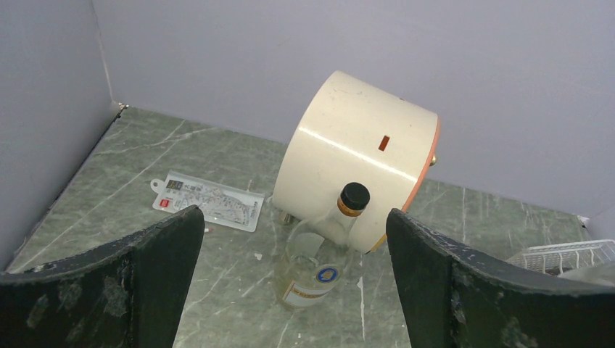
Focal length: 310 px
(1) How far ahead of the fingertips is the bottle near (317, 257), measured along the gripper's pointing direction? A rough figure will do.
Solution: 8 cm
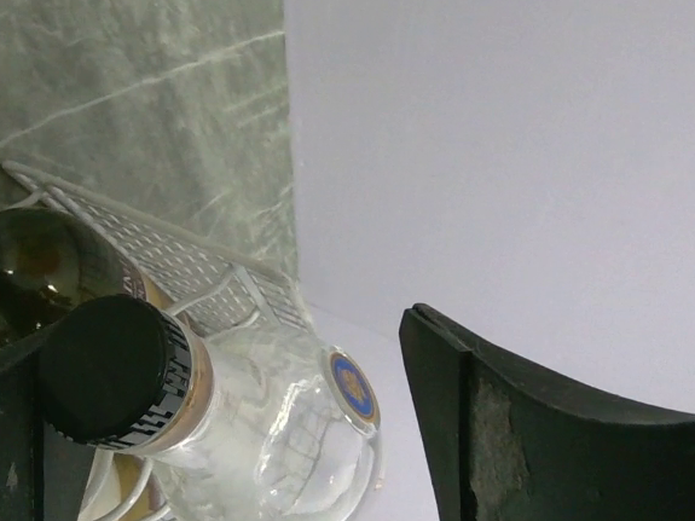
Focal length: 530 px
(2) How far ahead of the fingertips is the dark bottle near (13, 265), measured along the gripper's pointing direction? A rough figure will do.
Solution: 3 cm
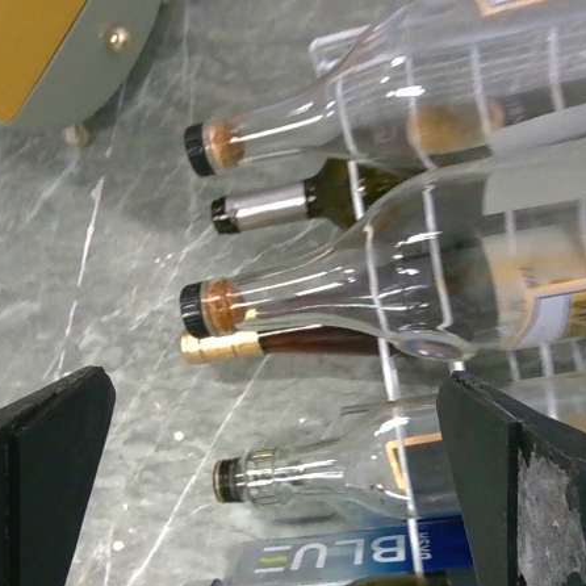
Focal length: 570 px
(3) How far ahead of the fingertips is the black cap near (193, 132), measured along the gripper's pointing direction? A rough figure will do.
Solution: 19 cm
